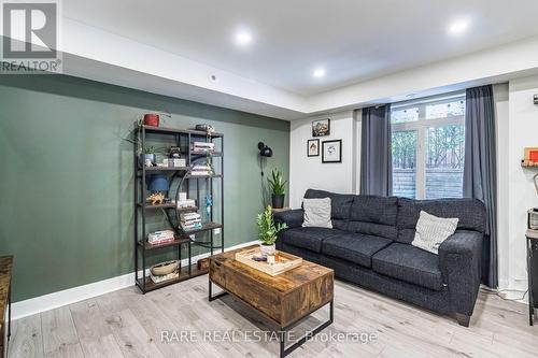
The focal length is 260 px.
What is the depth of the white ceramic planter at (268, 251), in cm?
242.4
